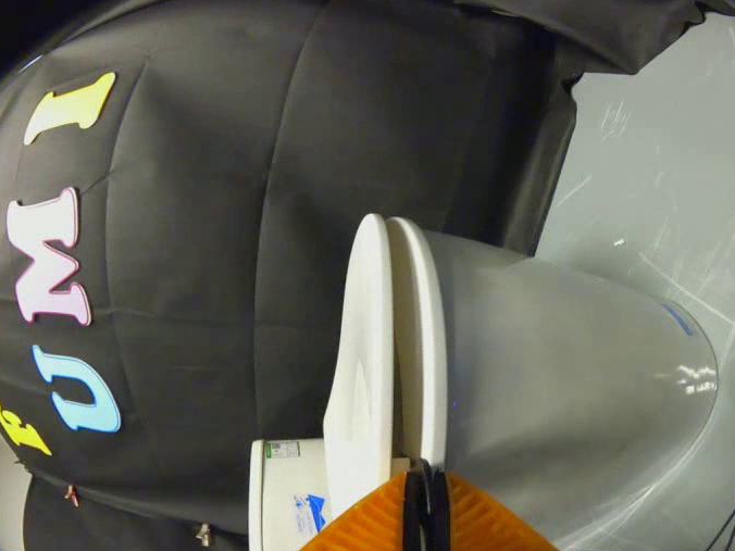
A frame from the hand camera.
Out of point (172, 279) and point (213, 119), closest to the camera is point (213, 119).
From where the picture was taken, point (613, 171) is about forty-eight centimetres away.
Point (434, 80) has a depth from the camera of sixty-one centimetres.
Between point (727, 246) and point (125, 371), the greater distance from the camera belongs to point (125, 371).
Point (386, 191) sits sixty-eight centimetres from the camera.
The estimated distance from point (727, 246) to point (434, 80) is sixty-one centimetres.
